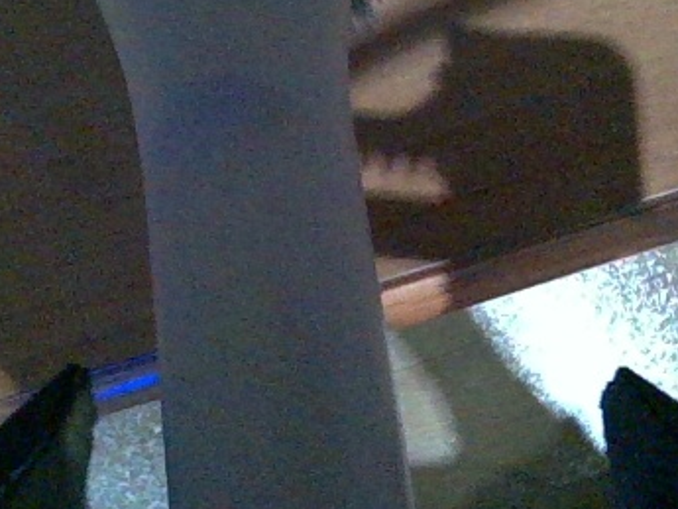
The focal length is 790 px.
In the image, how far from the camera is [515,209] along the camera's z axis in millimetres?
142

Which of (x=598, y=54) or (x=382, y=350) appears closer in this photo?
(x=382, y=350)

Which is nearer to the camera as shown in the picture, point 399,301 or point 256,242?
point 256,242

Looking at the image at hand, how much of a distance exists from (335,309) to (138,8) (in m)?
0.044

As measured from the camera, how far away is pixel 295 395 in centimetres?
8.1

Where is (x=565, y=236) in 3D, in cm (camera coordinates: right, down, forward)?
(4.0, -0.3, 14.2)

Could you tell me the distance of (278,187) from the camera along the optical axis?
0.086 metres

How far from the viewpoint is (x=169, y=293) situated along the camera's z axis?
0.288ft

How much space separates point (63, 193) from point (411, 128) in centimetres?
6.8

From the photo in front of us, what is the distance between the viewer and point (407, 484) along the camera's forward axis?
8.6 cm

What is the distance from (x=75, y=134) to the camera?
0.485 ft

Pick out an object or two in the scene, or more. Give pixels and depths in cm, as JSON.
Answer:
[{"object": "pale handle", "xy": [262, 234], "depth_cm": 8.4}]

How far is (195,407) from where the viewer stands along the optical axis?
0.084 m

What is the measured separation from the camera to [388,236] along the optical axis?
0.145 meters

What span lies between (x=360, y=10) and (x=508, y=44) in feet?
0.088

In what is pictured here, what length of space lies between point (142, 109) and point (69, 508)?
0.049m

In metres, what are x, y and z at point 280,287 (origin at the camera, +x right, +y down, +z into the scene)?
(-0.006, 0.004, 0.083)
